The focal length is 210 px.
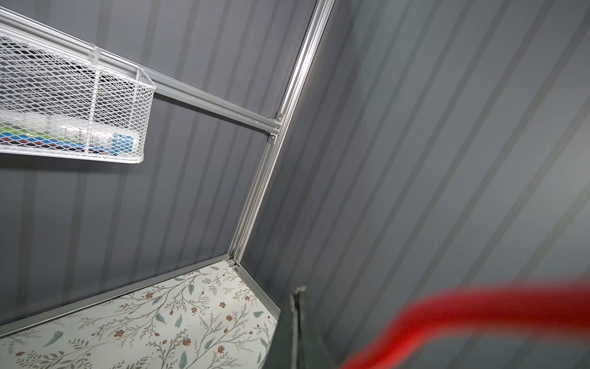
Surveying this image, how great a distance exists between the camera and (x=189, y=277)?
0.593m

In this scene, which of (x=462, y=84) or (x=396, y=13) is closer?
(x=462, y=84)

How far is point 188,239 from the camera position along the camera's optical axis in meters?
0.607

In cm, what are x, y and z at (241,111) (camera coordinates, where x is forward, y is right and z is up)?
(52.3, -13.4, 17.1)

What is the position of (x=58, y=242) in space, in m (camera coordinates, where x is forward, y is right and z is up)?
(0.382, -0.435, -0.099)

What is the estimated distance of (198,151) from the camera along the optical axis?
1.669 ft

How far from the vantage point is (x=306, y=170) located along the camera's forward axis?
0.616m

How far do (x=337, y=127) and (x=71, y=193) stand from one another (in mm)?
568

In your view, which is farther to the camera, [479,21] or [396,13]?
[396,13]

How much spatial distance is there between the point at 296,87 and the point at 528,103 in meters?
0.496

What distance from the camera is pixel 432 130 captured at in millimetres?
441

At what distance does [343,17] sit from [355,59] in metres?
0.120

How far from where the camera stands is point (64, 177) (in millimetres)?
351

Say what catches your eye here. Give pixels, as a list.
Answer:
- red cable (481, 303)

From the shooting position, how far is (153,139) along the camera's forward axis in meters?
0.424

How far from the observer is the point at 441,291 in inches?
16.96

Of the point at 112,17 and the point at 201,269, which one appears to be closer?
the point at 112,17

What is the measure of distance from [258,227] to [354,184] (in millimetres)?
367
